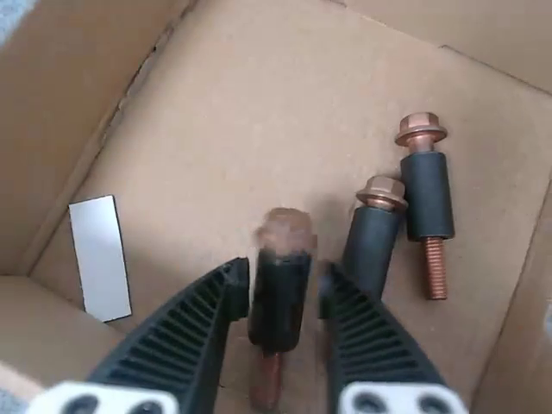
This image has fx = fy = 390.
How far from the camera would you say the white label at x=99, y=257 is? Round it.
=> 6 in
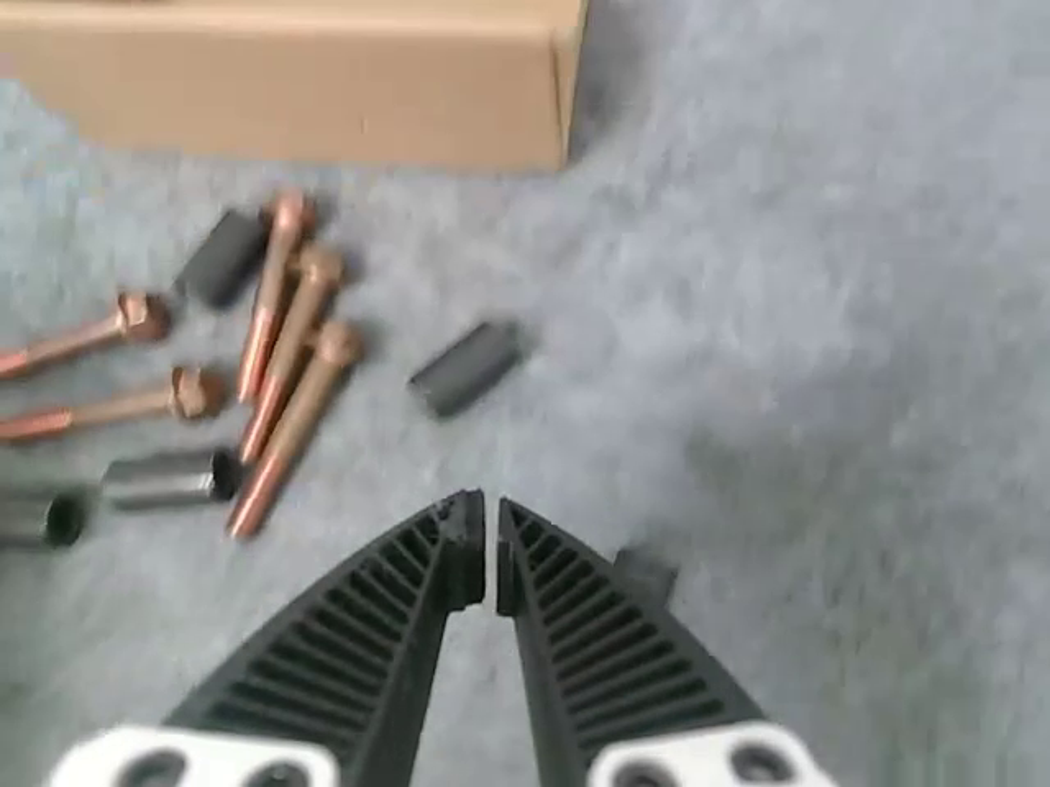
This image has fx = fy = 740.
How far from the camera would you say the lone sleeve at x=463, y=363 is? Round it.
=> 9 in
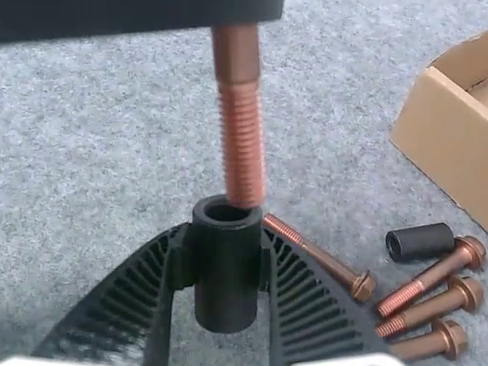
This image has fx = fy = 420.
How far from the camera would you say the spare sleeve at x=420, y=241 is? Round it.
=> 9 in
